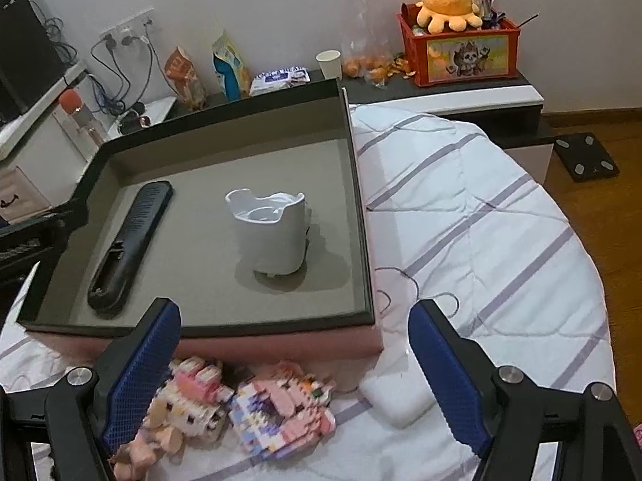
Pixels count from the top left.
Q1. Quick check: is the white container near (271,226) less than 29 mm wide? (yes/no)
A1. No

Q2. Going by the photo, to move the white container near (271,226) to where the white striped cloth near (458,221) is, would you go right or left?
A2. Right

